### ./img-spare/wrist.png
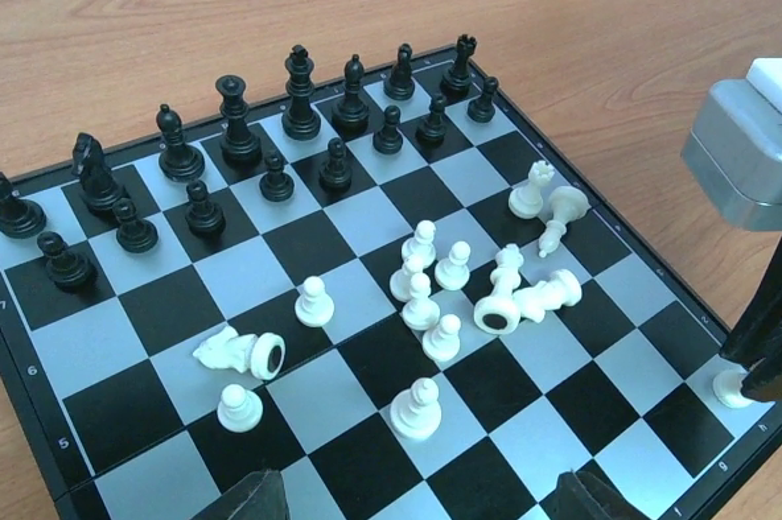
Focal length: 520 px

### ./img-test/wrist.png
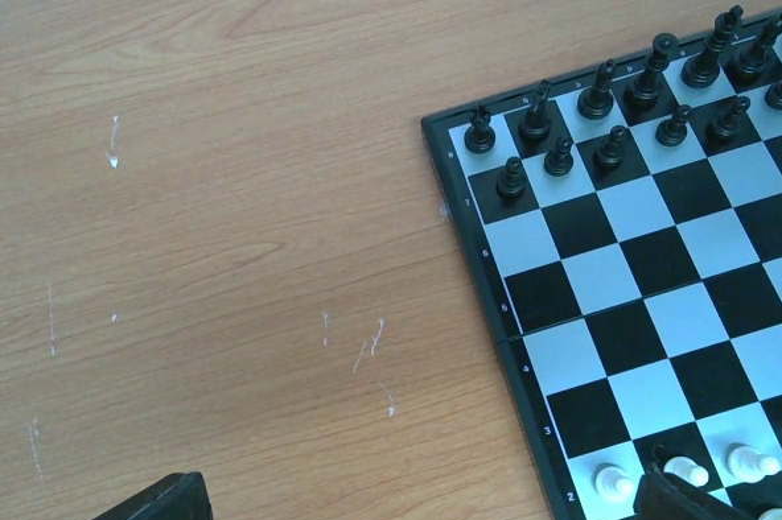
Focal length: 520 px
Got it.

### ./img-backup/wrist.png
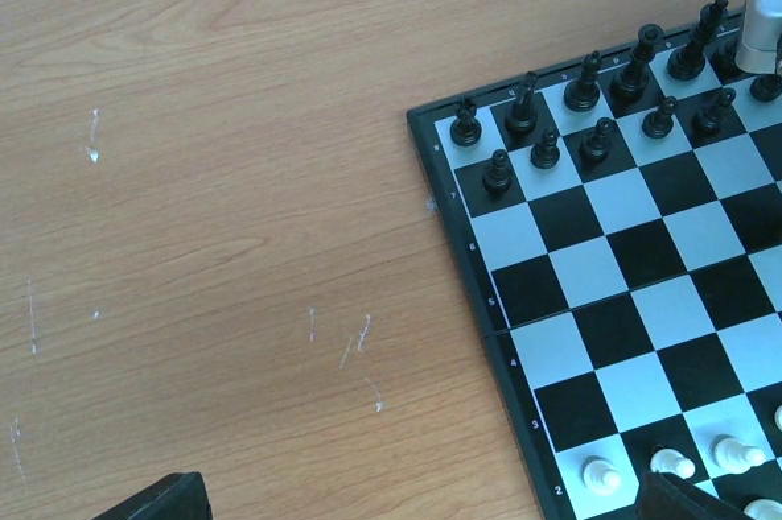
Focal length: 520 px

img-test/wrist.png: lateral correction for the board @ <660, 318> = 0.120 m to the right.
